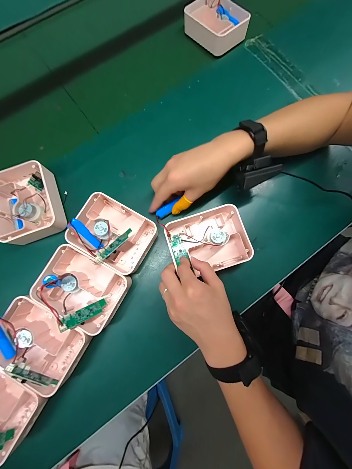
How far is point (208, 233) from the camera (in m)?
0.310
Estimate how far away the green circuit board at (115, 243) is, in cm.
30.2
